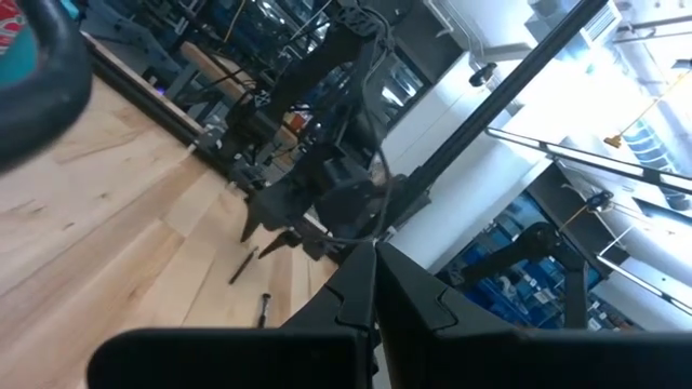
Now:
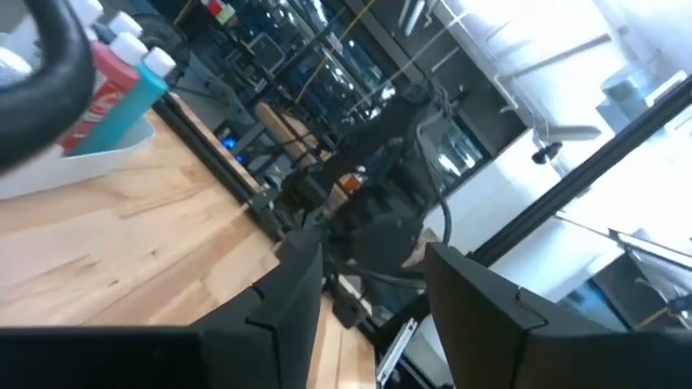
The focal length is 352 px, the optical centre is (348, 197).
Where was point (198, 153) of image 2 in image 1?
[128, 97]
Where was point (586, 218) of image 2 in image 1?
[520, 134]
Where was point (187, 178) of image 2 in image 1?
[122, 122]
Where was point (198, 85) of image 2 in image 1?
[106, 30]
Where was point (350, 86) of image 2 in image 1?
[282, 21]
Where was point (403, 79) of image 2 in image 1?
[335, 4]
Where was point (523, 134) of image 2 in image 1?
[460, 58]
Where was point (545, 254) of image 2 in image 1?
[485, 172]
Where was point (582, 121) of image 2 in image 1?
[513, 39]
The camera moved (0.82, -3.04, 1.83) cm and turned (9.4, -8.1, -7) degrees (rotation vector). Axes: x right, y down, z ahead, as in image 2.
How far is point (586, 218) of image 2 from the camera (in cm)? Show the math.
In image 1: (520, 134)
Lens distortion: small
Corrected for the turn = (520, 134) rotated by (-9.4, 8.1, 7) degrees = (588, 216)
Parallax in x = 588 − 586 = 2 px, too small to triangulate
Depth ≈ 370.3 cm
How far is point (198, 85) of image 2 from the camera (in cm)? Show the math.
In image 1: (106, 30)
Lens distortion: small
Corrected for the turn = (106, 30) rotated by (-9.4, 8.1, 7) degrees = (201, 84)
Parallax in x = 201 − 198 = 3 px, too small to triangulate
Depth ≈ 417.9 cm
